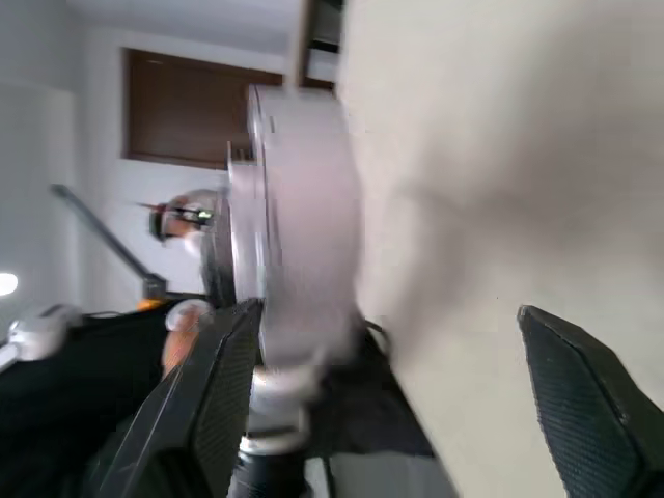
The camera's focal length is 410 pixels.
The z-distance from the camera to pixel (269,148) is 97mm.
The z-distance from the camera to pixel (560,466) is 79mm.
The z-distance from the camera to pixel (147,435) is 60mm.
